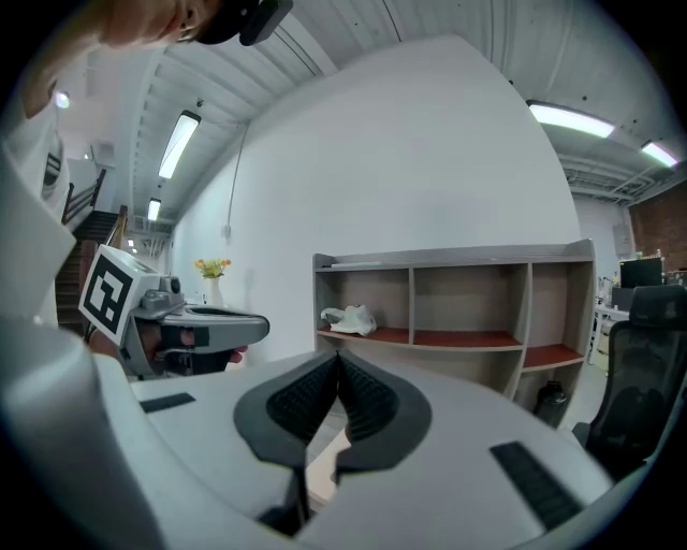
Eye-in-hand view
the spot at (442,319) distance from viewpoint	47 centimeters
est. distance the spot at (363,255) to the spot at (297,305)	41 centimeters
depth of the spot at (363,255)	60 centimeters
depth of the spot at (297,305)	78 centimeters
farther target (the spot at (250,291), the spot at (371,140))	the spot at (250,291)
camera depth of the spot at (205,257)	143 centimeters
